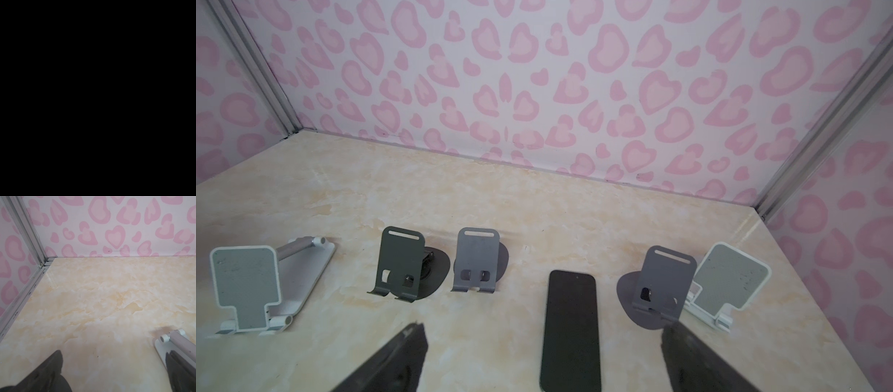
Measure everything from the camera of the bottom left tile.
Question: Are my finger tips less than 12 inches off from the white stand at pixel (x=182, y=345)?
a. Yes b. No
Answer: a.

